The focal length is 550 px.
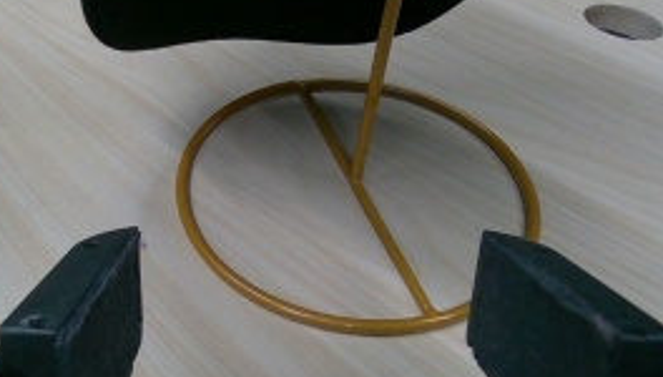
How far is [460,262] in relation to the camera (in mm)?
231

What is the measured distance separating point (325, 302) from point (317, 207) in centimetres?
5.0

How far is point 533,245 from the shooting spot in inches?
3.95

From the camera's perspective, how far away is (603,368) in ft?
0.241

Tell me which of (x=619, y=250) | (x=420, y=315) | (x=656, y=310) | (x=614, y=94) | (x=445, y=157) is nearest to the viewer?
(x=420, y=315)

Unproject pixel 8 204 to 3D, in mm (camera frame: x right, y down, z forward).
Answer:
(-139, 7, 218)

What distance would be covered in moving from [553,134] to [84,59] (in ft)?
0.850

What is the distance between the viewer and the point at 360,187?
0.823 ft

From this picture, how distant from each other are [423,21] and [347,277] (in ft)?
0.392

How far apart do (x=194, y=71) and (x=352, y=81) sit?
0.291 ft

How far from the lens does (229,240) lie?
0.730 feet

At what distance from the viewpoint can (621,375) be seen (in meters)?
0.073

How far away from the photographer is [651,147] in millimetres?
305

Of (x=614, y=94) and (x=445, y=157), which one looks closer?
(x=445, y=157)

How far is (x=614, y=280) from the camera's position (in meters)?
0.236

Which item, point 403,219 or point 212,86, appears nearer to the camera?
point 403,219

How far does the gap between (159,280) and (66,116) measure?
116 mm

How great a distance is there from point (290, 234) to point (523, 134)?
0.468 ft

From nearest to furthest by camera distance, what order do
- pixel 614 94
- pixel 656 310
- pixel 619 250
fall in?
pixel 656 310, pixel 619 250, pixel 614 94

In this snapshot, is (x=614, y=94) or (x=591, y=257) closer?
(x=591, y=257)

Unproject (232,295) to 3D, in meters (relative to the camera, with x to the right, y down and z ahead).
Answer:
(-0.038, 0.041, 0.203)

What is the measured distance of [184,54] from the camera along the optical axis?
1.039ft

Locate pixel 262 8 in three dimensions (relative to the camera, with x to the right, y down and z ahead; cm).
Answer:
(-2.7, -6.7, 20.8)
